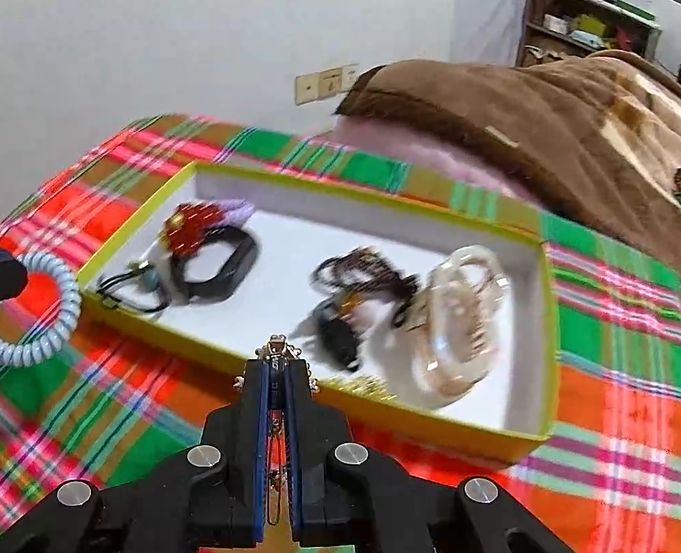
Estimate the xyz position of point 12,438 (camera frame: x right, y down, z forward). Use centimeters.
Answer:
(-18.3, 9.6, 17.1)

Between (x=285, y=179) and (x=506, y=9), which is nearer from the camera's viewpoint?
(x=285, y=179)

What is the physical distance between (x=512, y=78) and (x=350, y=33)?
2.604ft

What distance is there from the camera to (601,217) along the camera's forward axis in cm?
39.4

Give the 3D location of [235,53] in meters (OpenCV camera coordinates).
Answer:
(-0.248, -0.570, 0.927)

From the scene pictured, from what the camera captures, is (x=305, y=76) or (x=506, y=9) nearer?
(x=305, y=76)

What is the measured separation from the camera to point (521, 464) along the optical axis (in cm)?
19.2

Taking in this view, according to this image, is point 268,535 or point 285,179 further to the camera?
point 285,179

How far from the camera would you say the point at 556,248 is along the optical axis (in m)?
0.32

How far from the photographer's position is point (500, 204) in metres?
0.35

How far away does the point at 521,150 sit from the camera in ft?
1.35

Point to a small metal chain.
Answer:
(275, 352)

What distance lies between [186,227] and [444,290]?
0.527ft

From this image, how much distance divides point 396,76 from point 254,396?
19.52 inches

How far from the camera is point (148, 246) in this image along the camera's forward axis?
11.09 inches

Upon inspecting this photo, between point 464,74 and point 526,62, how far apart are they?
188.0 centimetres

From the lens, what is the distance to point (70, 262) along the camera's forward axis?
0.872 feet

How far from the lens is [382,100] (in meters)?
0.47
